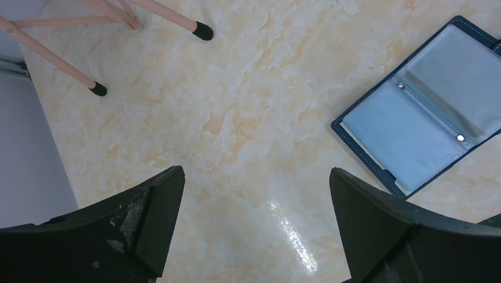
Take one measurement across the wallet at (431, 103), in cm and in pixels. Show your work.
Physical size ≈ 10.2 cm
Edges: (399, 65), (472, 150)
Size in pixels = √((472 - 399)² + (150 - 65)²) = 112 px
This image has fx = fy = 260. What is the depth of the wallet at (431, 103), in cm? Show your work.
Distance from the camera = focal length · physical size / size in pixels = 260 · 10.2 / 112 = 23.7 cm
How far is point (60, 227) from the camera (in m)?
0.062
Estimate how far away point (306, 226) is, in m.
0.294
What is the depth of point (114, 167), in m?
0.429
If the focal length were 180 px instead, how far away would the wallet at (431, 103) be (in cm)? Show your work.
Distance from the camera = focal length · physical size / size in pixels = 180 · 10.2 / 112 = 16.4 cm
